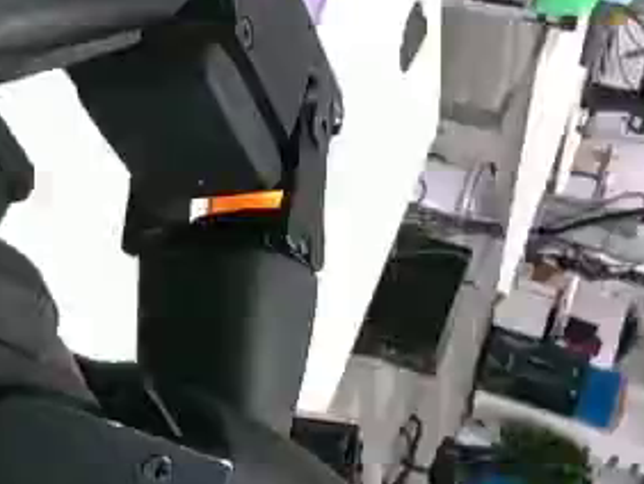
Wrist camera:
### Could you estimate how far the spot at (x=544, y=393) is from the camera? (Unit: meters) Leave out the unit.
5.114

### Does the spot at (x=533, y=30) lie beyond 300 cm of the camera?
no

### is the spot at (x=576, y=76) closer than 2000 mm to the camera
yes

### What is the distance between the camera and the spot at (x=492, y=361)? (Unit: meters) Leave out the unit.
5.223

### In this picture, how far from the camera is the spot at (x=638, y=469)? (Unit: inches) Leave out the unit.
194.2

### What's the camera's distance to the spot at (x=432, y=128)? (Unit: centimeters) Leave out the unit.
88.6

